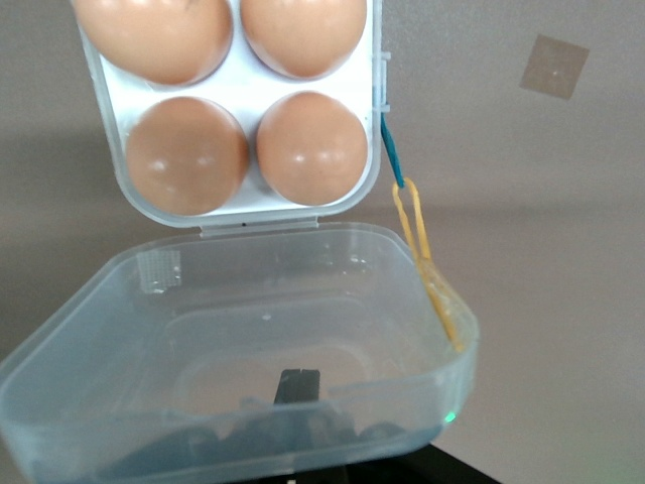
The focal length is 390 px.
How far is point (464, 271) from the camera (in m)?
0.229
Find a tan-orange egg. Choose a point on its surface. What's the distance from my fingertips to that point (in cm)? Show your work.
Where the fingertips would meet: at (301, 394), depth ≈ 16.4 cm
Tan-orange egg: at (186, 148), depth ≈ 13.0 cm
Ahead = object depth - fingertip depth = 13.0 - 16.4 = -3.4 cm
Right of the fingertips ≈ -3.6 cm
Down from the fingertips ≈ -9.5 cm
Distance = √(ahead² + right² + down²) = √((-3.4)² + (-3.6)² + (-9.5)²) = 10.7 cm
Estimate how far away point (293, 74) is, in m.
0.134
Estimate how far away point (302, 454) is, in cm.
9.6
